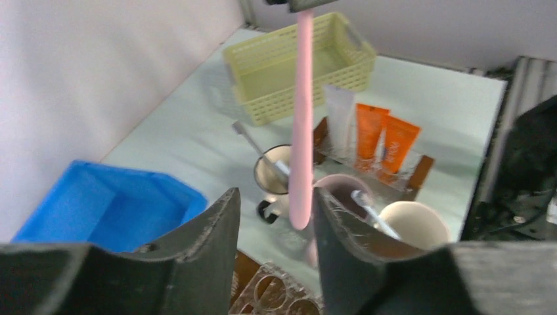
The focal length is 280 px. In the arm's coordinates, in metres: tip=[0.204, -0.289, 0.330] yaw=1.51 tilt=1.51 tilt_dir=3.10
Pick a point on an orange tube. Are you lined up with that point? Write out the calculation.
Orange tube: at (401, 131)
Where the gripper would land, going straight down: (321, 303)
Error right in the image ≈ 0.131 m
Error up in the image ≈ 0.177 m
Image right, in the arm's axes = (cos(yaw), sin(yaw)) = (cos(1.51), sin(1.51)) = (0.061, 0.998)
Image up, in the arm's axes = (-sin(yaw), cos(yaw)) = (-0.998, 0.061)
Move = error right * image right + error up * image up = 0.131 * (0.061, 0.998) + 0.177 * (-0.998, 0.061) = (-0.169, 0.142) m
Goal = tip + move = (0.204, -0.289) + (-0.169, 0.142) = (0.035, -0.147) m
Length of the move = sqrt((-0.169)^2 + 0.142^2) = 0.221 m
Lined up (within 0.02 m)? 0.221 >= 0.02, so no
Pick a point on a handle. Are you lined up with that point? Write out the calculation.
Handle: at (263, 205)
Where the gripper would land, going straight down: (321, 303)
Error right in the image ≈ -0.068 m
Error up in the image ≈ 0.118 m
Image right, in the arm's axes = (cos(yaw), sin(yaw)) = (cos(1.51), sin(1.51)) = (0.061, 0.998)
Image up, in the arm's axes = (-sin(yaw), cos(yaw)) = (-0.998, 0.061)
Move = error right * image right + error up * image up = -0.068 * (0.061, 0.998) + 0.118 * (-0.998, 0.061) = (-0.122, -0.061) m
Goal = tip + move = (0.204, -0.289) + (-0.122, -0.061) = (0.082, -0.350) m
Length of the move = sqrt((-0.122)^2 + (-0.061)^2) = 0.136 m
Lined up (within 0.02 m)? 0.136 >= 0.02, so no
